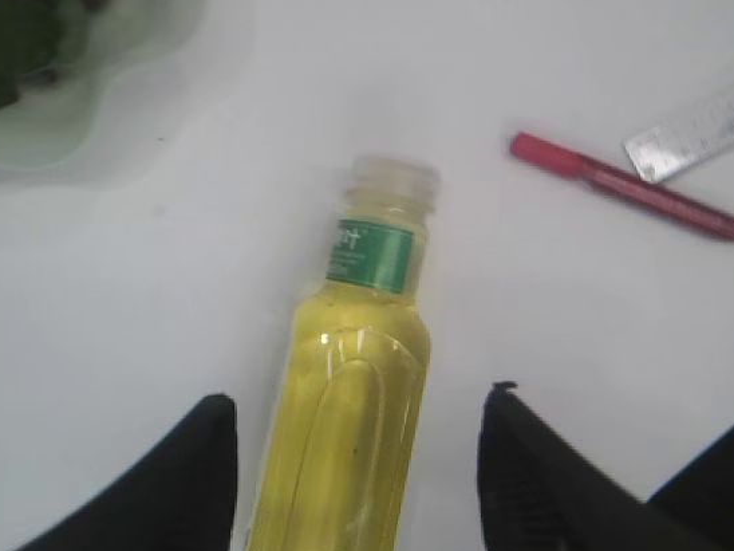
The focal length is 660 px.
- what is distance between the bottle seen at (347, 435) and the point at (446, 514)
(in cm) Reply in plain English.
- The Euclidean distance from the bottle seen at (347, 435) to the point at (446, 514) measures 9.0 centimetres.
- Camera distance of the bottle seen at (347, 435) (cm)? Reply in plain English.
- The distance between the lens and the bottle seen at (347, 435) is 26.8 centimetres.
- What is the distance between the point at (569, 292) and the point at (502, 349), measured point to point (cm)? Reply in plain English.
- A string stretched from the point at (569, 292) to the point at (502, 349) would measure 4.4 centimetres.
- What's the z-distance of the point at (446, 514) from the camera (cm)? Reply in plain English.
- The point at (446, 514) is at a depth of 32.5 centimetres.
- Distance of the point at (473, 239) from the lens (cm)? Reply in plain English.
- The range from the camera to the point at (473, 239) is 33.0 centimetres.
- The point at (268, 244) is how far from the camera (cm)? Reply in plain English.
- Measured from the camera, the point at (268, 244) is 32.1 centimetres away.
- I'd like the distance from the camera to the point at (129, 338). (in cm) Reply in plain English.
- The point at (129, 338) is at a depth of 31.5 centimetres.
